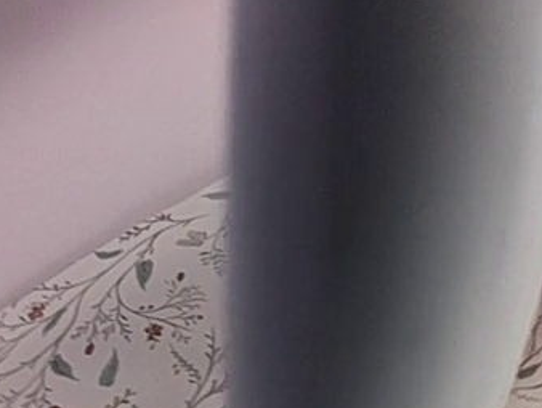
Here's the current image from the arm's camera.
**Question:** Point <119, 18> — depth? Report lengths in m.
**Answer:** 0.385 m

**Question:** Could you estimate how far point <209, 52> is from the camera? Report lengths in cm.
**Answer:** 44.5 cm

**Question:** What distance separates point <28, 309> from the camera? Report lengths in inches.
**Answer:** 16.0 in

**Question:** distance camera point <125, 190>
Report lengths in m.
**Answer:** 0.452 m

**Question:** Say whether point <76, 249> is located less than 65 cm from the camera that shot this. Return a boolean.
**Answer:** True

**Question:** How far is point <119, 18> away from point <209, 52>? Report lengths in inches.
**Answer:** 3.4 in

